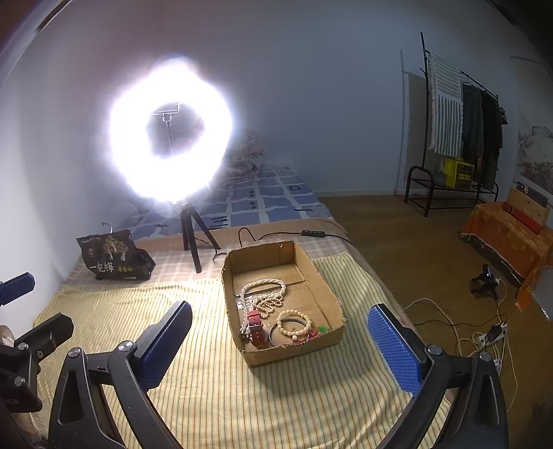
1. Checking: how far is the spot at x=411, y=100 from my camera right now in metres? Just the number.
1.45
2. How much farther from the viewer is the spot at x=318, y=184 than the spot at x=228, y=298 in metres? Just the number.
1.50
3. quick q: the spot at x=246, y=286 under 0.9 metres from the cam?
Yes.
4. Figure out whether the spot at x=230, y=308 or the spot at x=336, y=158 is nearer the camera.
spot at x=230, y=308
5. Need depth of the spot at x=275, y=108 from the camera. (Unit: metres) Just the number.
1.48
6. Compute the norm of the vector from the spot at x=228, y=298 to the spot at x=275, y=108. (Unit: metres) Just the number.
1.61
